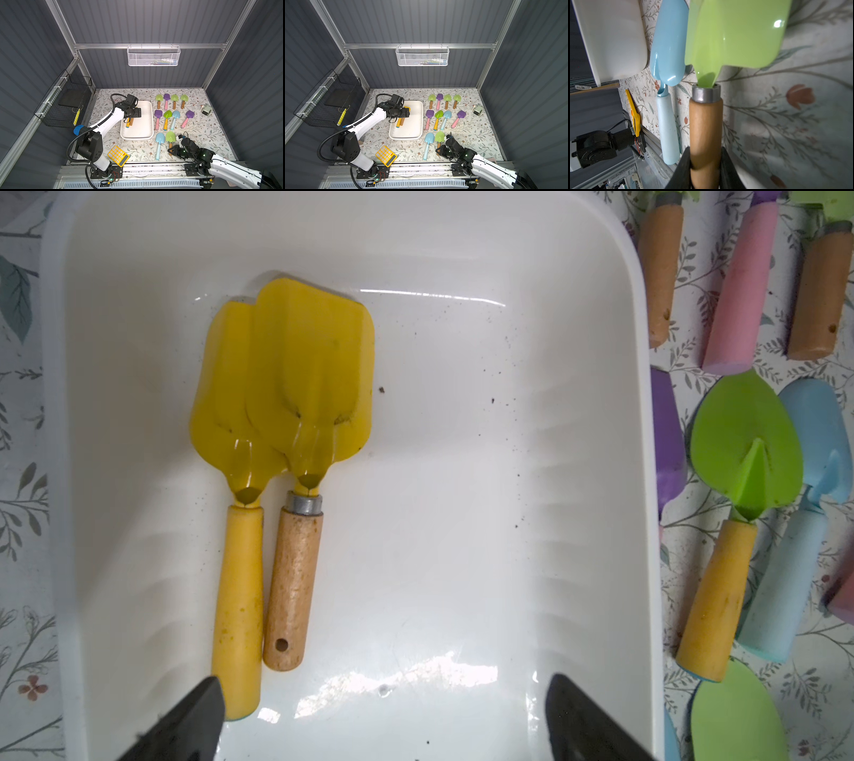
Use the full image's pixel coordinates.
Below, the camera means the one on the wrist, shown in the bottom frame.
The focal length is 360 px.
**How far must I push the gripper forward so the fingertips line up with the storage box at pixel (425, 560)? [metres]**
about 0.114m

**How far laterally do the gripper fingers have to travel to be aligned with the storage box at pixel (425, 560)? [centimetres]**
right 2.5cm

